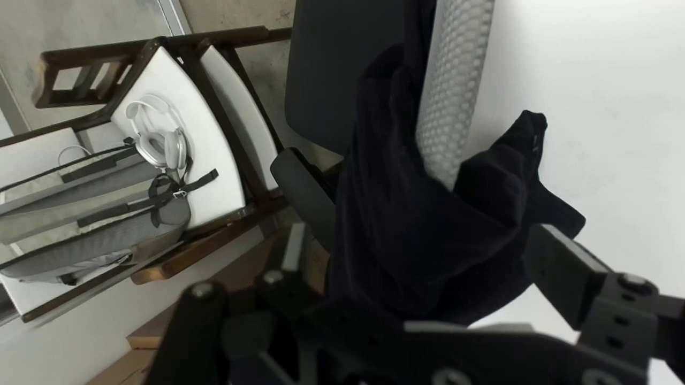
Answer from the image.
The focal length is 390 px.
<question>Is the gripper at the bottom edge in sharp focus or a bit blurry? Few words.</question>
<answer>A bit blurry</answer>
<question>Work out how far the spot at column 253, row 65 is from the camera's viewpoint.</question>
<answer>About 153.5cm.</answer>
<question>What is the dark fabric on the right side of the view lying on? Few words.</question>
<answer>A white surface</answer>
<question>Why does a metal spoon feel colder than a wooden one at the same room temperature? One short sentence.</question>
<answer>Metal conducts heat away from your hand faster than wood does.</answer>
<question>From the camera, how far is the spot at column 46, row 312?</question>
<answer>94.9cm, roughly.</answer>
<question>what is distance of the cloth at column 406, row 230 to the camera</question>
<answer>It's about 17.3cm away.</answer>
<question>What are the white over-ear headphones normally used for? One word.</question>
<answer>Listening</answer>
